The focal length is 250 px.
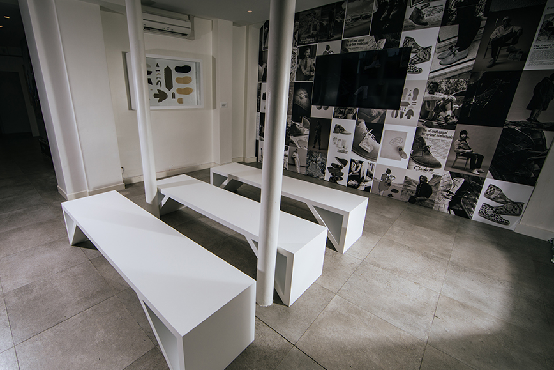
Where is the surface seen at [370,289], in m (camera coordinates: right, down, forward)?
(0.80, 0.89, 2.16)

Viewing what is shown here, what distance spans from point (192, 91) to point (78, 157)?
221 cm

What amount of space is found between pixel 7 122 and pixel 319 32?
9579 mm

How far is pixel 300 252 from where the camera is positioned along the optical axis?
187cm

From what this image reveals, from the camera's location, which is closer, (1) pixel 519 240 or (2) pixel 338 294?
(2) pixel 338 294

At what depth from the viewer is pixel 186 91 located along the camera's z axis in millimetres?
4679

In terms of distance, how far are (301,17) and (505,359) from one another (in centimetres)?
517

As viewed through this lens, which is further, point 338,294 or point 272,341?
point 338,294

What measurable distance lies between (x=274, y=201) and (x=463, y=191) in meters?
3.30

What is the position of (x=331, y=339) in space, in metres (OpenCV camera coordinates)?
(0.36, 1.03, 1.69)

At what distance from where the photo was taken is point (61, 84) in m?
3.22

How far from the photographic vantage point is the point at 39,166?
4.91 m

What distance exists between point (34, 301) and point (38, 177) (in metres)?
3.50

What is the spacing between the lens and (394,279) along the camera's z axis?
2304mm

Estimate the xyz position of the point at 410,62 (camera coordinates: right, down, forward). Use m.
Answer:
(1.93, -1.77, 3.64)

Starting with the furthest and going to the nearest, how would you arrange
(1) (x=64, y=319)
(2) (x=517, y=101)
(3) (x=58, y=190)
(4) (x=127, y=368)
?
(3) (x=58, y=190) > (2) (x=517, y=101) > (1) (x=64, y=319) > (4) (x=127, y=368)

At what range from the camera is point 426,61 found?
351 centimetres

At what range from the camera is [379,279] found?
2.30 meters

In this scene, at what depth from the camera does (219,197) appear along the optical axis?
2.83m

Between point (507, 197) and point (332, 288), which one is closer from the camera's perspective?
point (332, 288)

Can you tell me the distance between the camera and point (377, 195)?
4320mm

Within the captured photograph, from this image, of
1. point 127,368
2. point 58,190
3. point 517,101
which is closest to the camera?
point 127,368

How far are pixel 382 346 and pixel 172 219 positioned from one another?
259cm
